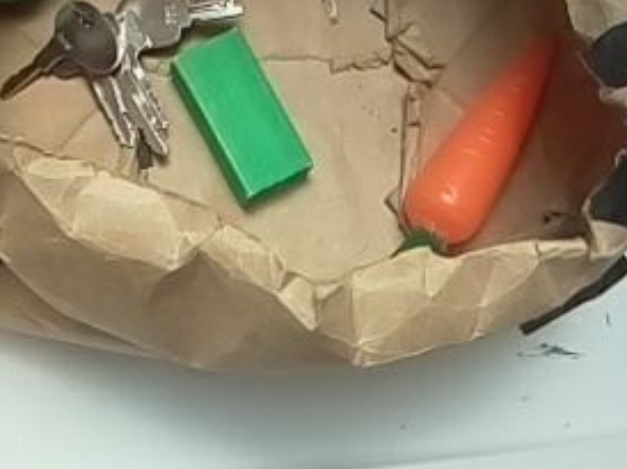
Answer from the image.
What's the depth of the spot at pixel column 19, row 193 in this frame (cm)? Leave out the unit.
16.9
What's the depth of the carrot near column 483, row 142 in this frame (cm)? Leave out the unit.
29.6
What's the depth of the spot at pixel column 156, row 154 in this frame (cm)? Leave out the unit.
29.7
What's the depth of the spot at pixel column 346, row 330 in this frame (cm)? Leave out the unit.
18.2
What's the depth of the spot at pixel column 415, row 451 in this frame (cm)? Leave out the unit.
29.0
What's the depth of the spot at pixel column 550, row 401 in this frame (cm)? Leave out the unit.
30.3
